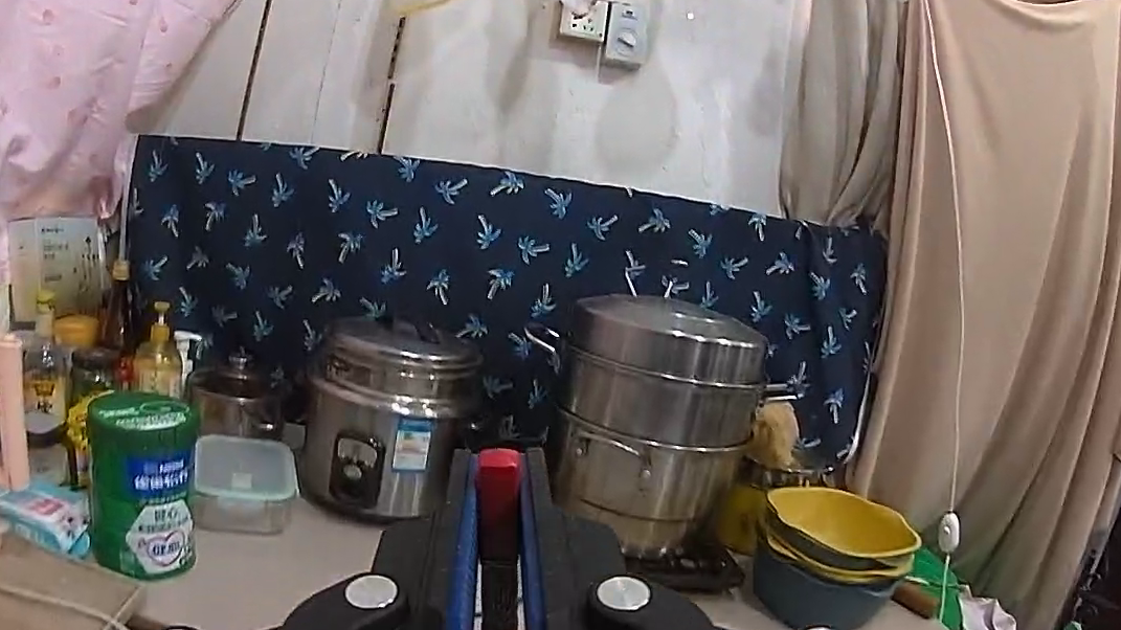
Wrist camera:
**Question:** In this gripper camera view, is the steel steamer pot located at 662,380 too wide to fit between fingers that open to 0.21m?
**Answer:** Yes

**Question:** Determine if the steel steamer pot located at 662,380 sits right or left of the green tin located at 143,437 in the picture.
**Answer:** Right

